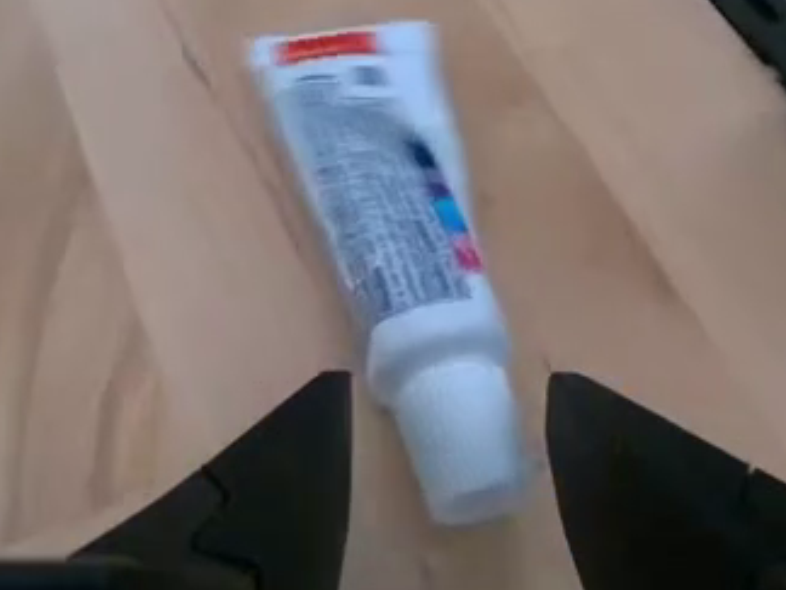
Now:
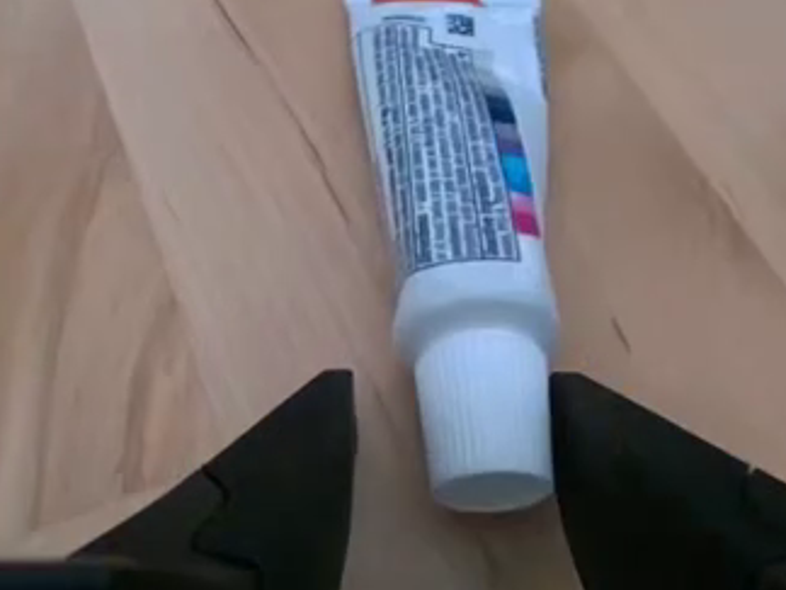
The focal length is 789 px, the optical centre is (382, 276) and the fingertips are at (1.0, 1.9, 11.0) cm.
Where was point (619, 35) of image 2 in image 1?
[557, 87]
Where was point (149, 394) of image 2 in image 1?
[118, 416]
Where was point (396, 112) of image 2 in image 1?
[330, 172]
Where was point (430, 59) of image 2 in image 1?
[351, 115]
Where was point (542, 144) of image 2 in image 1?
[464, 180]
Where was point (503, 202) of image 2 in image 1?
[446, 246]
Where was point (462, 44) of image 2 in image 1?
[373, 95]
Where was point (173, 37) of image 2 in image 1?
[143, 79]
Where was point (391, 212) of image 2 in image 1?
[343, 265]
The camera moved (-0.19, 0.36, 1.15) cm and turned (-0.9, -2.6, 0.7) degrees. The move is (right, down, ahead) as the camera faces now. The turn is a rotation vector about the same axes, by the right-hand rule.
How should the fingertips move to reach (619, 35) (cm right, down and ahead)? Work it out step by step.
In image 1: (557, 87)
Lens distortion: small
Without the rotation = (557, 87) rotated by (0.9, 2.6, -0.7) degrees = (593, 69)
Disparity in y = 69 - 35 = 34 px
Pixels from centre = 69 - 276 = -207 px
Depth = (focal length * move down - pixels from centre * move ahead) / disparity = (789 * 0.36 - (-207) * 1.15) / 34 = (284.04 - (-238.05)) / 34 = 522.09 / 34 = 15.4 cm
Right of the camera = (x - centre x) * depth / focal length = (619 - 382) * 15.4 / 789 = 4.6 cm
Down from the camera = (y - centre y) * depth / focal length = (35 - 276) * 15.4 / 789 = -4.7 cm
Offset = (right, down, depth) - fingertips = (4.6, -4.7, 15.4) - (1.0, 1.9, 11.0) = (3.6, -6.6, 4.4) cm
Is that point where the fingertips would close? no
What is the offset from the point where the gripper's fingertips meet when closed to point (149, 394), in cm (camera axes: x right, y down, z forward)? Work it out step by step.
In image 1: (118, 416)
Lens distortion: small, but the point shifts too little to triangulate reliably
Estimated depth ~ 10.9 cm
Right of the camera = (x - centre x) * depth / focal length = (149 - 382) * 10.9 / 789 = -3.2 cm
Down from the camera = (y - centre y) * depth / focal length = (394 - 276) * 10.9 / 789 = 1.6 cm
Offset = (right, down, depth) - fingertips = (-3.2, 1.6, 10.9) - (1.0, 1.9, 11.0) = (-4.2, -0.3, -0.1) cm
Is that point where the fingertips would close? maybe
